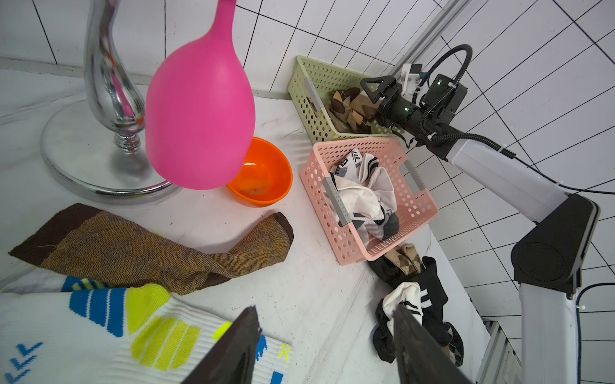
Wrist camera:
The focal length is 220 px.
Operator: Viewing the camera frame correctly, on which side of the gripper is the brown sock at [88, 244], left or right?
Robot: Left
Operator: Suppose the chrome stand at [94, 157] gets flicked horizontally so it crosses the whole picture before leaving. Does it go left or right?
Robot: Right
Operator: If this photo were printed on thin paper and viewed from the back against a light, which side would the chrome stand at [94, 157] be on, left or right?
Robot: Right
